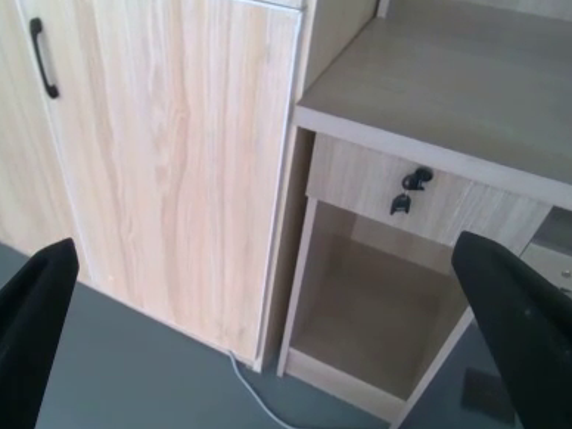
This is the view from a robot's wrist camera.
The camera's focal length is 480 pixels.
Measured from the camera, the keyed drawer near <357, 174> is 64 centimetres away.
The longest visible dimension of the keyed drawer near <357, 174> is 28 centimetres.
